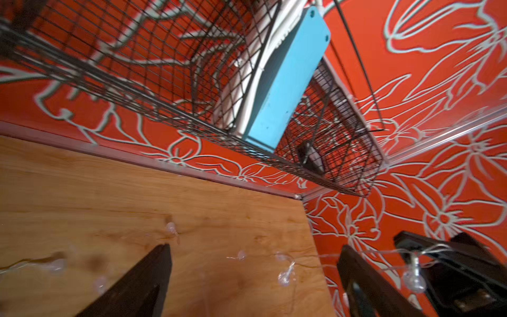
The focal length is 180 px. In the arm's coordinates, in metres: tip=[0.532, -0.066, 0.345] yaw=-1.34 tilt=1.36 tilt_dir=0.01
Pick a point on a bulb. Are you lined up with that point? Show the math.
Bulb: at (414, 282)
Spot straight below the gripper: (95, 313)
Gap right in the image: about 0.181 m
Gap up in the image: about 0.009 m
Image right, in the arm's axes = (cos(yaw), sin(yaw)) = (cos(-1.34), sin(-1.34)) = (0.229, -0.973)
Image up, in the arm's axes = (-sin(yaw), cos(yaw)) = (0.973, 0.229)
Move = gap right * image right + gap up * image up = 0.181 * (0.229, -0.973) + 0.009 * (0.973, 0.229) = (0.050, -0.174) m
Goal = tip + move = (0.532, -0.066) + (0.050, -0.174) = (0.582, -0.240) m
Distance to move = sqrt(0.050^2 + (-0.174)^2) = 0.181 m
Lined up (within 0.02 m)? 0.181 >= 0.02, so no
